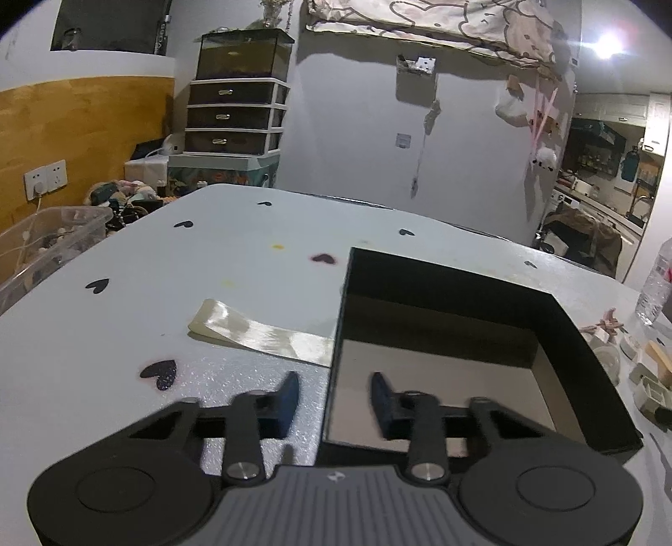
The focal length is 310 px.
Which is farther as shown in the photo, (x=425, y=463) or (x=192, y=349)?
(x=192, y=349)

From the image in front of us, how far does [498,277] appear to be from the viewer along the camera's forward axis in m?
0.433

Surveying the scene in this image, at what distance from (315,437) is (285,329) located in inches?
3.96

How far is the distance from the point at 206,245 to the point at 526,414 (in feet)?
1.292

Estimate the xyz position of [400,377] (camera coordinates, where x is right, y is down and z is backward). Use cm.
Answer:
(4.9, 5.4, -23.0)

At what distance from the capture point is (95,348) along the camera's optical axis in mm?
198

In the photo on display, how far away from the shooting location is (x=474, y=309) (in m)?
0.248

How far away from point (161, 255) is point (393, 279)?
273 mm

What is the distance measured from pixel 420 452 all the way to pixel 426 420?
0.62 inches

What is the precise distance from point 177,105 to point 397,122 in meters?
0.955

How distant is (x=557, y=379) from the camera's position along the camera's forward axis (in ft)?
0.704

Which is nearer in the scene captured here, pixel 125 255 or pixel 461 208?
pixel 125 255

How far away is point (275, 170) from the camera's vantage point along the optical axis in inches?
45.83

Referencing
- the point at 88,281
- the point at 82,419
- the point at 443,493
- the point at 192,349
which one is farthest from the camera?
the point at 88,281

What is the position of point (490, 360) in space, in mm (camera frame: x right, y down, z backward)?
(139, 49, -254)

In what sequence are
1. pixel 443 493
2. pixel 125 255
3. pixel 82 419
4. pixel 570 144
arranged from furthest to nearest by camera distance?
pixel 570 144 > pixel 125 255 > pixel 82 419 > pixel 443 493

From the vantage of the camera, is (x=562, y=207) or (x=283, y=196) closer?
(x=283, y=196)

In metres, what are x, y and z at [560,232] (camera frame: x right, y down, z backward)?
(0.942, -0.310, -1.042)

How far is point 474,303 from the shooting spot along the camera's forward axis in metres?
0.245

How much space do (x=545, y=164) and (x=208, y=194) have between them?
1.193m

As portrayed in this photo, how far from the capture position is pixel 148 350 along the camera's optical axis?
0.211m

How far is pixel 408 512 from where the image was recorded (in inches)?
1.87

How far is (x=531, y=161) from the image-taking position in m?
0.979
